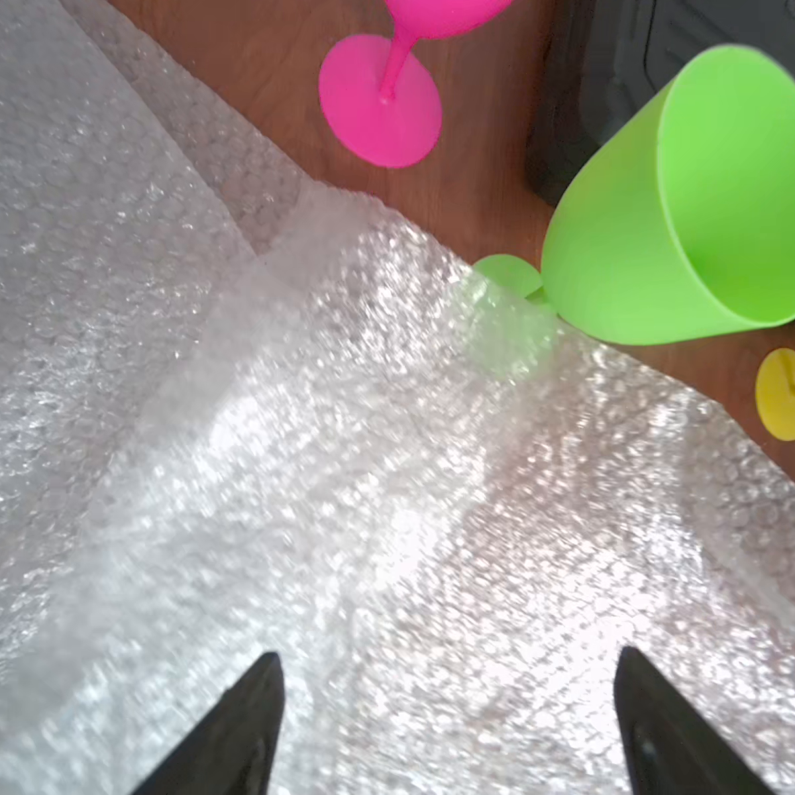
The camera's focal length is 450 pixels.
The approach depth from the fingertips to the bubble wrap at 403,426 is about 149 millimetres.
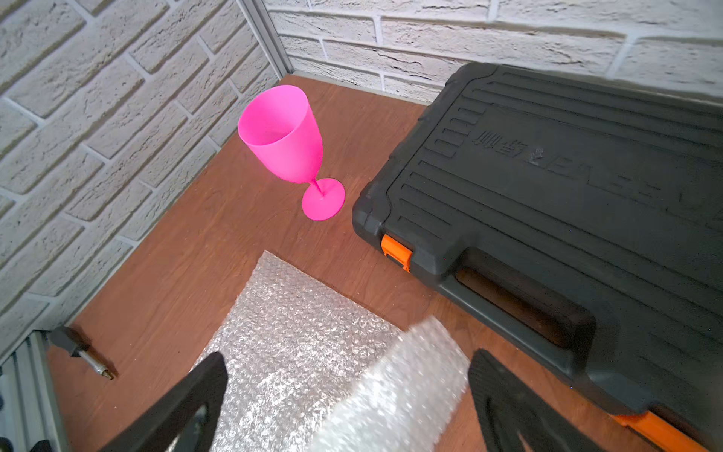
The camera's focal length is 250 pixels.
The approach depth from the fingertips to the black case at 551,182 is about 174 millimetres.
